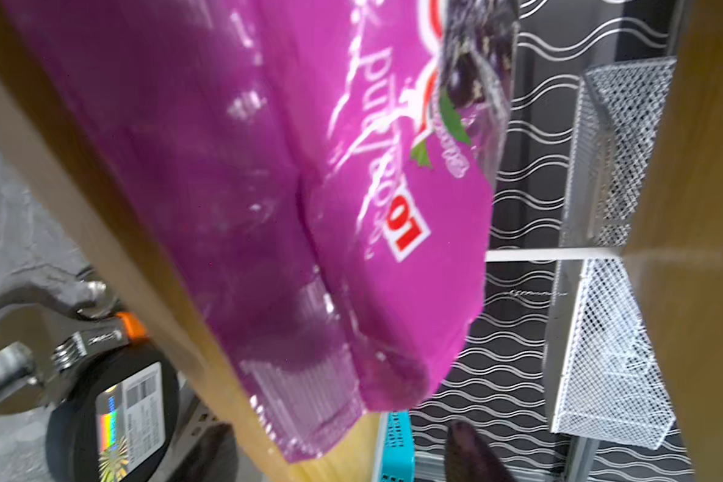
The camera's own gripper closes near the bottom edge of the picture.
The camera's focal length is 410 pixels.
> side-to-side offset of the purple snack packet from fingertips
The horizontal offset in the image from the tool tip to the purple snack packet is 0.6 inches left.
